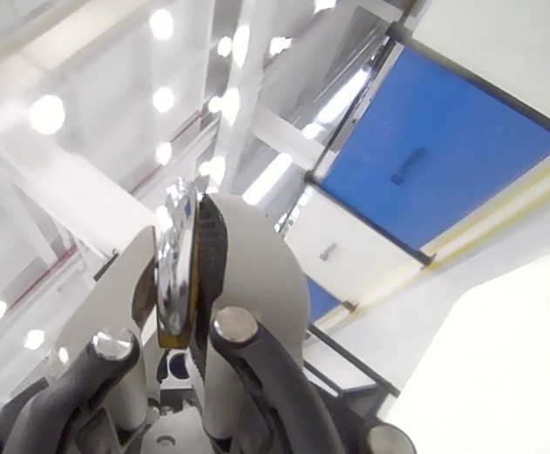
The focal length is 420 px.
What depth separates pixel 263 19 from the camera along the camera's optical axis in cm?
448.4

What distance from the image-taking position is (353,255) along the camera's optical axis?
3506 millimetres

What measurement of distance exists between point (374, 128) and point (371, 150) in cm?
16.3

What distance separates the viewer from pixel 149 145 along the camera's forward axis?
4.720 meters

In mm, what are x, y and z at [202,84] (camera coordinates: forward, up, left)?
(4893, 1693, 831)

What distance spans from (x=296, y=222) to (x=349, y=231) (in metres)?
0.454

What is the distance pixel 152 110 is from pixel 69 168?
5.580 ft

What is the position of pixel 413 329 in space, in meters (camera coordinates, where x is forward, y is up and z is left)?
(2.550, -0.580, -0.783)

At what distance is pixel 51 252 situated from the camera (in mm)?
4399

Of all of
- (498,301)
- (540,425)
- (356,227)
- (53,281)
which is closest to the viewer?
(540,425)

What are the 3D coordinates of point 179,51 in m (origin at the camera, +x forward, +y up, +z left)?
(4.243, 1.831, 0.969)

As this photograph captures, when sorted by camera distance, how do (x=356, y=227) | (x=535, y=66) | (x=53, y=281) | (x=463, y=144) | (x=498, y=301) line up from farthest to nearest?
(x=53, y=281), (x=356, y=227), (x=463, y=144), (x=535, y=66), (x=498, y=301)

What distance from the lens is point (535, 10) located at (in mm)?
1907

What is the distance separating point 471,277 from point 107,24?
2808 millimetres

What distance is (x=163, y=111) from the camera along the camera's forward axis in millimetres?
4591

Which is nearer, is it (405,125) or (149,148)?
(405,125)

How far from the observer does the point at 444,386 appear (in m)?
0.562

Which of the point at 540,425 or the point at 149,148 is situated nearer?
the point at 540,425

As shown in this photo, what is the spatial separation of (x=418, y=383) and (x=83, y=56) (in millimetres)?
2987

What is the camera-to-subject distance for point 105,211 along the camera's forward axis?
9.587 feet

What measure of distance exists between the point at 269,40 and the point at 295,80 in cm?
132.1

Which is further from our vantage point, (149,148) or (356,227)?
(149,148)

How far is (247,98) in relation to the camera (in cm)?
516.1
